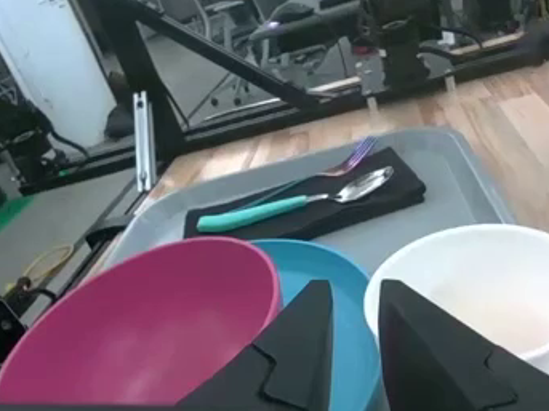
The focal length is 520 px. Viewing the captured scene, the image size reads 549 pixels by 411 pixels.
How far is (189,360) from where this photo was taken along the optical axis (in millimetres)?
326

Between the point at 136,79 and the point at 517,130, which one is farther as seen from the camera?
the point at 136,79

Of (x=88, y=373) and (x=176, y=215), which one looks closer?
(x=88, y=373)

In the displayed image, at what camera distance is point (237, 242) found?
1.022 feet

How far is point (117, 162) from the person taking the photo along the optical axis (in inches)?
32.77

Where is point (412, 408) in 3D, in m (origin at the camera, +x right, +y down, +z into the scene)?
(0.022, 0.032, 0.081)

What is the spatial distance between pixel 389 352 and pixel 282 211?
403 millimetres

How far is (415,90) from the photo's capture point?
706 mm

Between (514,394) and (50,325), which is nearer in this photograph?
(514,394)

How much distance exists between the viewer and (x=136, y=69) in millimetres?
750

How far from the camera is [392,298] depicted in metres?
0.094

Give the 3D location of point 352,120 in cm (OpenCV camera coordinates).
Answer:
(10.7, -11.5, 69.9)

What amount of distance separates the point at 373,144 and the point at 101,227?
0.332 meters

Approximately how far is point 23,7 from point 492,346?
158.60 inches

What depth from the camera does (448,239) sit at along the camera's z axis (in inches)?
9.25

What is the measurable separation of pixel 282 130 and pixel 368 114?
0.428 feet

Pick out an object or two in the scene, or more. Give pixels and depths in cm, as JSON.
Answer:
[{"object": "cup", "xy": [495, 304], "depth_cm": 23.5}]

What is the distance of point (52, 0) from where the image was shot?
3508mm
